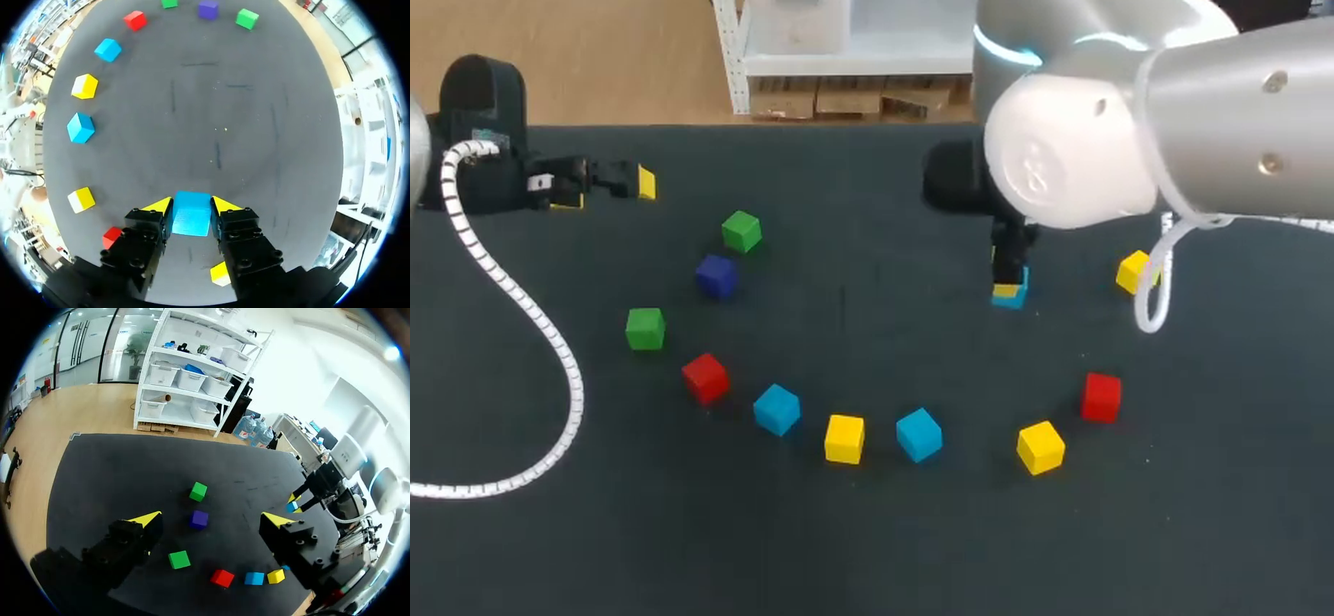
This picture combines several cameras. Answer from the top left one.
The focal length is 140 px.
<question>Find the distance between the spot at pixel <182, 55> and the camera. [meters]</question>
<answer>0.157 meters</answer>
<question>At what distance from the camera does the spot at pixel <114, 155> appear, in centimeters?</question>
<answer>15.6 centimeters</answer>
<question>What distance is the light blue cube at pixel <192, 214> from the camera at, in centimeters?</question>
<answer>9.1 centimeters</answer>
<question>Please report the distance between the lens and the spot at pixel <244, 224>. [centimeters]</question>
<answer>6.5 centimeters</answer>
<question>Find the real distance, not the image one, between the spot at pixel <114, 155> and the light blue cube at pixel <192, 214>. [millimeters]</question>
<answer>130 millimeters</answer>
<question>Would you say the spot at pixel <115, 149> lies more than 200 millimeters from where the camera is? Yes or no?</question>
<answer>no</answer>
